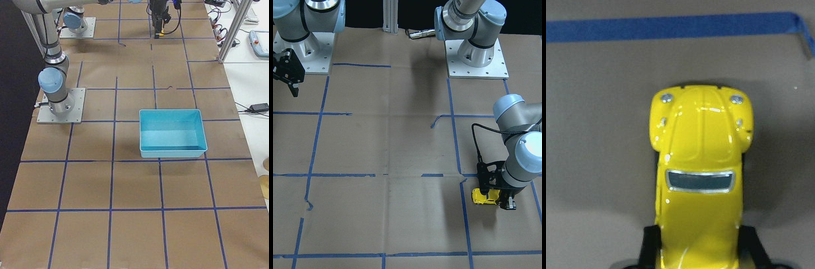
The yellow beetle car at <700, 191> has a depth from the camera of 13 centimeters.
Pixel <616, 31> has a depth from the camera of 15 centimeters.
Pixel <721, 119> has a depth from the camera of 14 centimeters.
